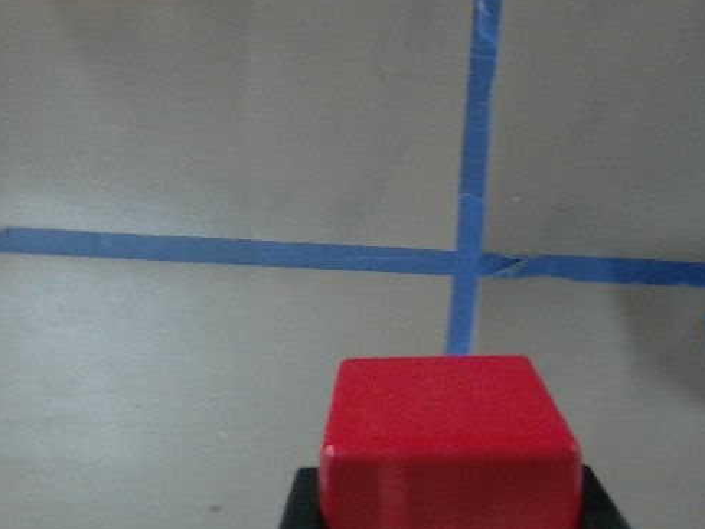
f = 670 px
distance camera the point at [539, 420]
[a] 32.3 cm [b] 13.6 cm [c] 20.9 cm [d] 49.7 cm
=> [b] 13.6 cm
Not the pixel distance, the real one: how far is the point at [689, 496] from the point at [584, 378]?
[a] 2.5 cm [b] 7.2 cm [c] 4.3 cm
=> [b] 7.2 cm
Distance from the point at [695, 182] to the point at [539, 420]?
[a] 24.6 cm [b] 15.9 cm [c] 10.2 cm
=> [b] 15.9 cm
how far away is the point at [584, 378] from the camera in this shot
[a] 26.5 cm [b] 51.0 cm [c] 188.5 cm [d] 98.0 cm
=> [a] 26.5 cm
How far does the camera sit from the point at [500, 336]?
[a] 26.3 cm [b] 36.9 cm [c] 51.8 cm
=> [a] 26.3 cm
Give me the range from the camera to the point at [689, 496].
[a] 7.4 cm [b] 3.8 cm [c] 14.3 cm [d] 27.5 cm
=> [d] 27.5 cm
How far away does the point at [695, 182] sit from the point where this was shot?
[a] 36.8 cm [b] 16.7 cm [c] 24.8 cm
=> [c] 24.8 cm
